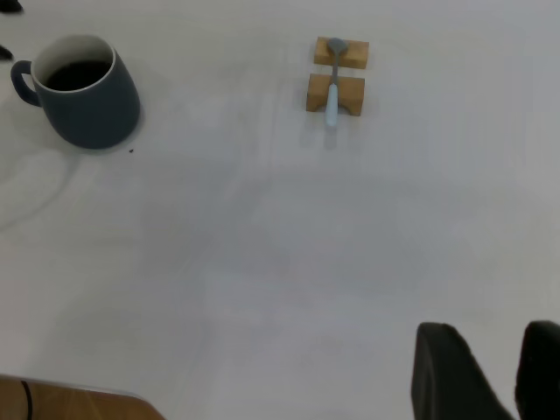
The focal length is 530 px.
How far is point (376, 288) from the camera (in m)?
0.485
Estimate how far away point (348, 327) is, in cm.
46.7
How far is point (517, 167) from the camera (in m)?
0.551
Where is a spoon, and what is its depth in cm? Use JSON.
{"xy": [332, 105], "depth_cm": 54.8}
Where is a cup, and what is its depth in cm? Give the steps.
Pixel: (87, 105)
Opposite edges: (45, 115), (126, 70)
Apparent span = sqrt((126 - 45)**2 + (115 - 70)**2) = 93 px
True span ~ 8.9 cm
Depth = focal length * true span / apparent span = 530 * 8.9 / 93 = 50.7 cm
